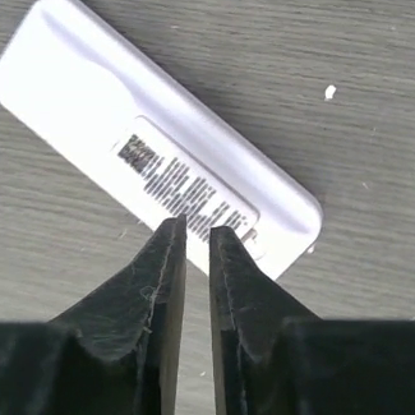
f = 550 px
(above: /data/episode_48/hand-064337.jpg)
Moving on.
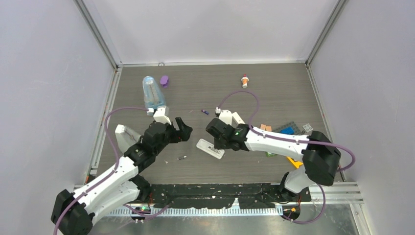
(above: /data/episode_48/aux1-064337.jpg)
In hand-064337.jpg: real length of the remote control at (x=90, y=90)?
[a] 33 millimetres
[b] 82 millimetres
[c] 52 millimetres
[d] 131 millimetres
[d] 131 millimetres
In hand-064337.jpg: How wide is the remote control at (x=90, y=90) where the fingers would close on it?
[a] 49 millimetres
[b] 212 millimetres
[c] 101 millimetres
[a] 49 millimetres
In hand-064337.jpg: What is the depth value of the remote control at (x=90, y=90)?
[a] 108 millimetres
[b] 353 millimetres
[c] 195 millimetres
[c] 195 millimetres
